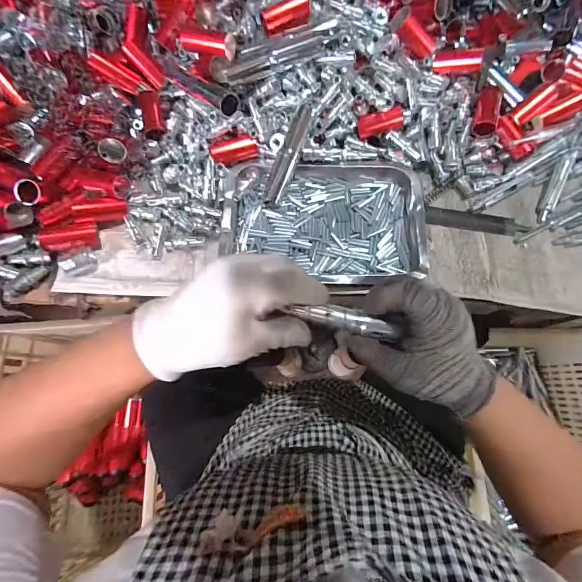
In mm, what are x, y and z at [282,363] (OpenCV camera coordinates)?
(-20, 193, 919)

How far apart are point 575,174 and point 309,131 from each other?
1.246ft

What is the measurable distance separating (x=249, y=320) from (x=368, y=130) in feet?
1.160

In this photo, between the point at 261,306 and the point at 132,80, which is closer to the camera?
the point at 261,306

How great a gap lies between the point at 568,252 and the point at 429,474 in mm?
354

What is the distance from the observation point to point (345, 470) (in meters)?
0.310

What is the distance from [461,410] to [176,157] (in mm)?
451

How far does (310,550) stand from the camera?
0.199 m

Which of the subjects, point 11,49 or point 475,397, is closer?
point 475,397

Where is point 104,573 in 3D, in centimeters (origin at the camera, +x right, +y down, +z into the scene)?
(-11.2, 17.0, 21.8)

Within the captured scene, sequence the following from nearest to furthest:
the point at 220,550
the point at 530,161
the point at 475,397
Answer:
the point at 220,550, the point at 475,397, the point at 530,161

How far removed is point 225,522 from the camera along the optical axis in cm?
24.1

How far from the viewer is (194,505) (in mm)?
261

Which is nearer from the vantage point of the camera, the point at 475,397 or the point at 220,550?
the point at 220,550

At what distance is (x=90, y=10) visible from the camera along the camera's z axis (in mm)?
473

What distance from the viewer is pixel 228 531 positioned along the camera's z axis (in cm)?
23.2

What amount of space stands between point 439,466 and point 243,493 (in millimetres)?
326

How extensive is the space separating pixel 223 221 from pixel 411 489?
345 mm

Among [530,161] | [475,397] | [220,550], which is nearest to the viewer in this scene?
[220,550]

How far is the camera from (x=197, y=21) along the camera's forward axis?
426 mm

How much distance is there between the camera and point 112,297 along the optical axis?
43.9 centimetres

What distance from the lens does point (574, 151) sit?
16.97 inches

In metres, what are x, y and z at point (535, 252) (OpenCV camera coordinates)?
(0.329, -0.053, 0.427)
